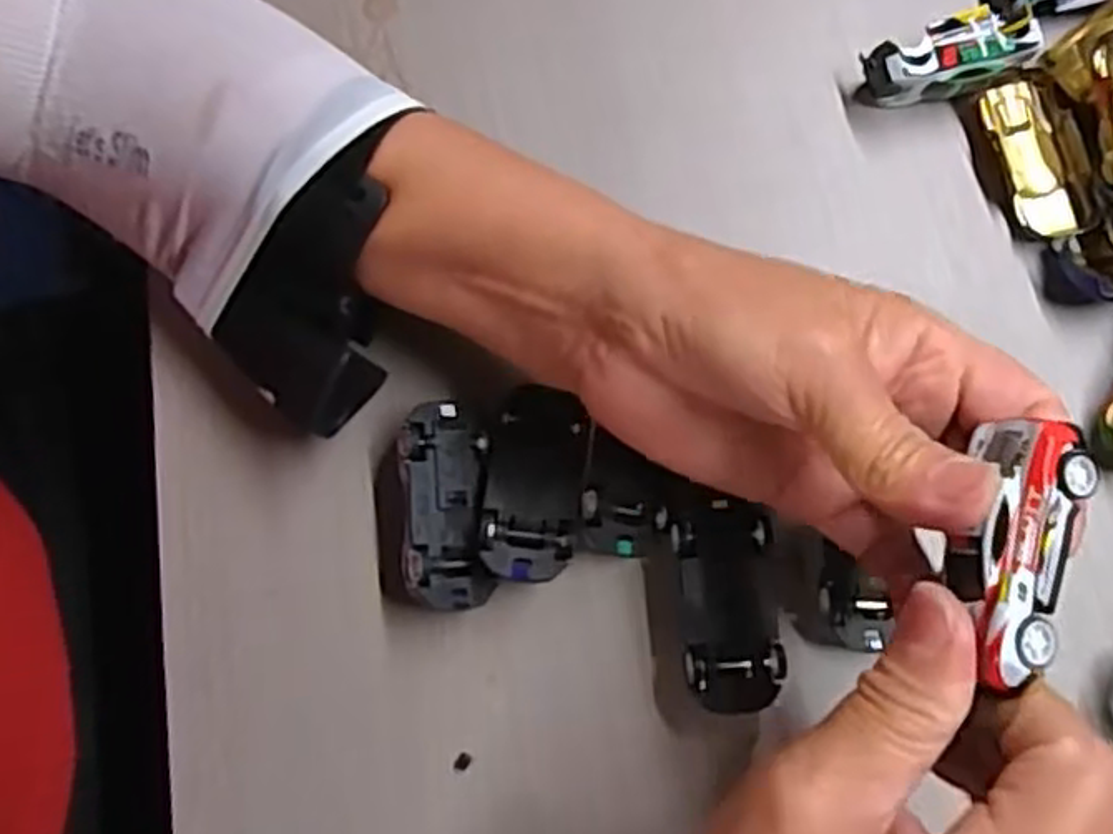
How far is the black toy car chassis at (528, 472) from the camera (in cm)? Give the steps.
Opposite edges: (543, 386), (523, 583)
Physical span ≈ 6.4 cm
Span in pixels = sqrt((543 - 523)^2 + (583 - 386)^2) = 198 px
Focal length ≈ 1010 px
Depth = focal length * physical span / span in pixels = 1010 * 6.4 / 198 = 32.6 cm
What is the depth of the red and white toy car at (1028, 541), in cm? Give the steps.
Opposite edges: (1043, 420), (983, 688)
Physical span ≈ 6.4 cm
Span in pixels = sqrt((1043 - 983)^2 + (688 - 420)^2) = 275 px
Depth = focal length * physical span / span in pixels = 1010 * 6.4 / 275 = 23.5 cm
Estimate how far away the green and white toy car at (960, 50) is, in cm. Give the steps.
Opposite edges: (855, 95), (1039, 22)
Physical span ≈ 7.5 cm
Span in pixels = sqrt((1039 - 855)^2 + (95 - 22)^2) = 198 px
Depth = focal length * physical span / span in pixels = 1010 * 7.5 / 198 = 38.3 cm
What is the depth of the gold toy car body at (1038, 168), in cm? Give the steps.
Opposite edges: (1002, 81), (1059, 241)
Physical span ≈ 6.4 cm
Span in pixels = sqrt((1059 - 1002)^2 + (241 - 81)^2) = 170 px
Depth = focal length * physical span / span in pixels = 1010 * 6.4 / 170 = 38.0 cm
